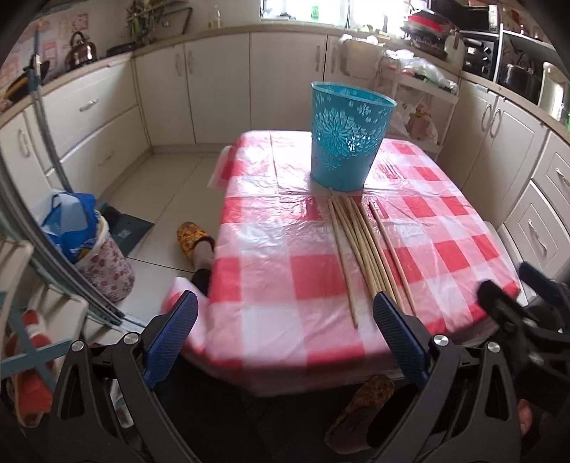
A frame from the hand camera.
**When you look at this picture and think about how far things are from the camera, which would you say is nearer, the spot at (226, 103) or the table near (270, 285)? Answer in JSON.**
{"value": "table near (270, 285)"}

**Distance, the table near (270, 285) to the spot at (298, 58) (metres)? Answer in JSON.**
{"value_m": 1.082}

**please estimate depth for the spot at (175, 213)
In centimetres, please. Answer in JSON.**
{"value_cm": 91.9}

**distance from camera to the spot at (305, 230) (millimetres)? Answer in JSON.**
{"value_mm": 286}

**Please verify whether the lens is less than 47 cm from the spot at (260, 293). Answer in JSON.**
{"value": true}

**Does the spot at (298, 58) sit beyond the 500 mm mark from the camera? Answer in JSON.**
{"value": true}

